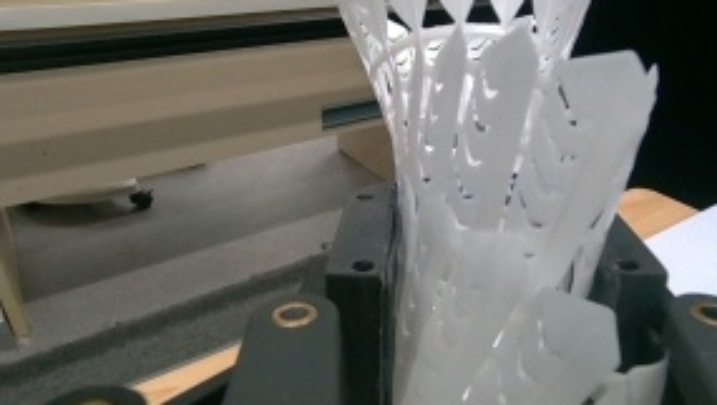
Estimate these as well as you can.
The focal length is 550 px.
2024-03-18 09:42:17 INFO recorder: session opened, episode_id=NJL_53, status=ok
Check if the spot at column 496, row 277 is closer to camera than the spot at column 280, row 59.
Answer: yes
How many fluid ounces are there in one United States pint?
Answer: One United States pint contains 16 United States fluid ounces.
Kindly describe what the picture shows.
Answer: The picture shows a close view of perforated, white plastic pieces between dark gripper parts, with a light wooden surface, a beige desk and a grey floor behind them.
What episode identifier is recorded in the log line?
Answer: NJL_53
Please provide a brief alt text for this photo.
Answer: White, translucent plastic objects resembling shuttlecock skirts stand between dark gripper parts in a room with a beige desk.
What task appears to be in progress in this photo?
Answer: A gripper appears to be holding or handling flared, white plastic pieces that resemble shuttlecocks.
